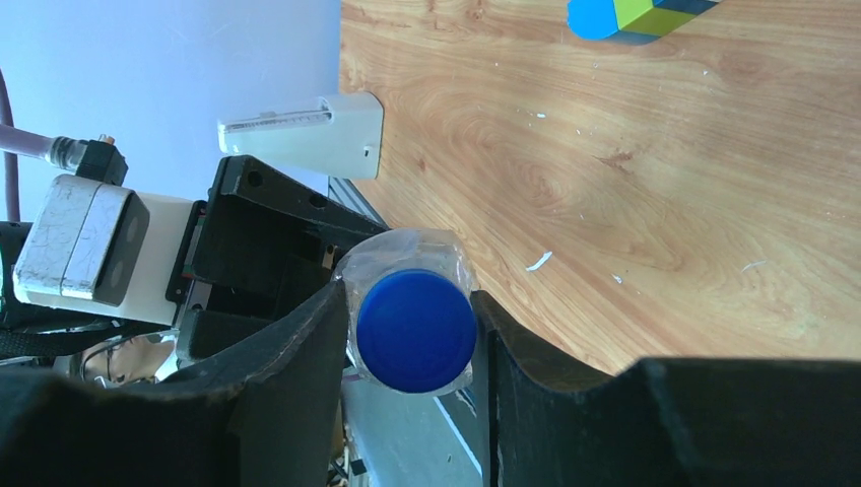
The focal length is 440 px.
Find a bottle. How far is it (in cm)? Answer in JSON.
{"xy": [390, 317], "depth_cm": 11.6}
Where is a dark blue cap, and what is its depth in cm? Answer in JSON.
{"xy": [416, 330], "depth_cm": 11.6}
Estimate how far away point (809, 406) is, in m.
0.03
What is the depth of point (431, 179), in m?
0.47
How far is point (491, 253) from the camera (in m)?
0.38
